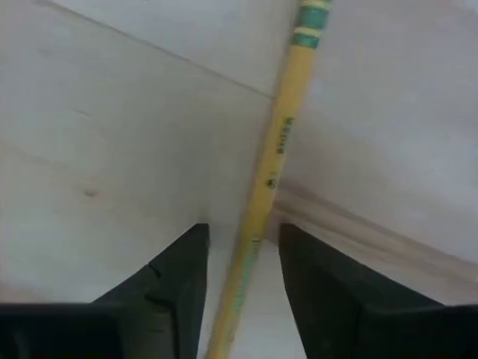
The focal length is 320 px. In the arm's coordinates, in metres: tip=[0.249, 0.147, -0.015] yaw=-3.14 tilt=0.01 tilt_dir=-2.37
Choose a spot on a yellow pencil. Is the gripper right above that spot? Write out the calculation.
Yellow pencil: at (272, 179)
Where the gripper would land: (244, 234)
Error right in the image ≈ 0.009 m
Error up in the image ≈ 0.019 m
Image right, in the arm's axes = (cos(yaw), sin(yaw)) = (cos(-3.14), sin(-3.14)) = (-1.000, -0.002)
Image up, in the arm's axes = (-sin(yaw), cos(yaw)) = (0.002, -1.000)
Move = error right × image right + error up × image up = 0.009 × (-1.000, -0.002) + 0.019 × (0.002, -1.000) = (-0.009, -0.019) m
Target = tip + move = (0.249, 0.147) + (-0.009, -0.019) = (0.240, 0.128) m
Distance to move = √((-0.009)² + (-0.019)²) = 0.021 m
Lined up (within 0.02 m)? 0.021 ≥ 0.02, so no
